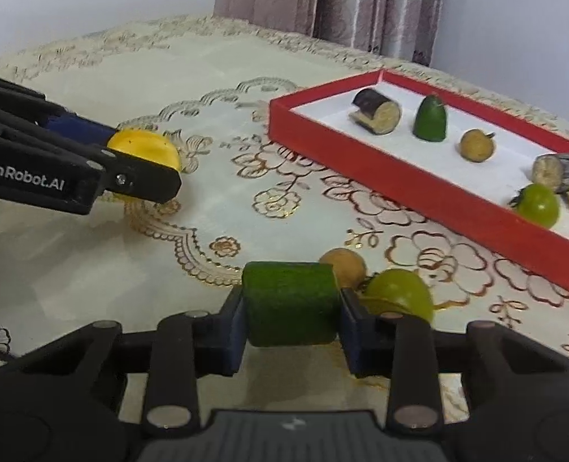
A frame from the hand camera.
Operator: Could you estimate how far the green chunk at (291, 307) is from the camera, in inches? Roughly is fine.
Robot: Its depth is about 5 inches.
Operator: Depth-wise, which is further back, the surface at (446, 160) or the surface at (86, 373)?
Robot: The surface at (446, 160) is further.
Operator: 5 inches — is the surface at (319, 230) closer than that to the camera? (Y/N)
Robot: N.
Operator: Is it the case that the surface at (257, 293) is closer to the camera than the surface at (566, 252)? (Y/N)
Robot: Y.
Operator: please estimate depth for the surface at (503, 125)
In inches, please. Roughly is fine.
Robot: About 15 inches.
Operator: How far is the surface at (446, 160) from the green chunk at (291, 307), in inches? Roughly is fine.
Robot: Roughly 10 inches.
